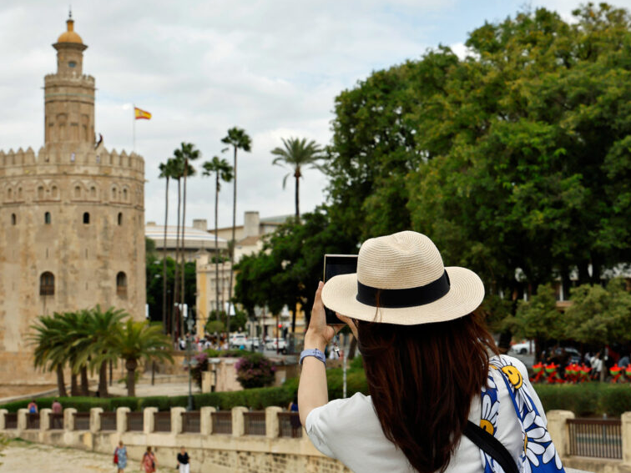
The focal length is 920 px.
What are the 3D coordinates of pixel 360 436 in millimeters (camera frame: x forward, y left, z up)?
(2619, -126, -567)

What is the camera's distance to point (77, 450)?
35.3m

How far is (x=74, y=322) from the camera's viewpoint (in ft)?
141

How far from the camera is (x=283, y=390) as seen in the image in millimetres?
31246

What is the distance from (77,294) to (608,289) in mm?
36396

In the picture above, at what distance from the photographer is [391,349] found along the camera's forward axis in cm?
261

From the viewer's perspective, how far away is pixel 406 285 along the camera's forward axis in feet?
8.88

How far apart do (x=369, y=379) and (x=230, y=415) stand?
26.6 metres

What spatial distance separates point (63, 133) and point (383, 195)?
90.2 feet

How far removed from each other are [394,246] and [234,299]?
53.5m

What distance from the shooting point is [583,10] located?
3121 centimetres

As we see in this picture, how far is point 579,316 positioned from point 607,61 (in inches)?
312

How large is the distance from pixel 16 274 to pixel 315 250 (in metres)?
18.9

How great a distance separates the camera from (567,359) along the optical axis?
30.9 metres

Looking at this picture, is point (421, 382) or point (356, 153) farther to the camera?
point (356, 153)

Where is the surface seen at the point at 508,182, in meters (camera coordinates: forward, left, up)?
(27.59, -5.73, 1.61)

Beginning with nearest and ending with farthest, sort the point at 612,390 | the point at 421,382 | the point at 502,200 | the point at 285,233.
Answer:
the point at 421,382 → the point at 612,390 → the point at 502,200 → the point at 285,233

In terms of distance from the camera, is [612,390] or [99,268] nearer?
[612,390]

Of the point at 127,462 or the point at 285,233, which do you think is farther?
the point at 285,233

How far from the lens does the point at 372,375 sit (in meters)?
2.62

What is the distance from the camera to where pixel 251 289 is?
51905 mm

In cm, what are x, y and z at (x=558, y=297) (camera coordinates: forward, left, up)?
(6693, -1748, -438)

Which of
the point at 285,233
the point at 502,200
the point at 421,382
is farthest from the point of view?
the point at 285,233
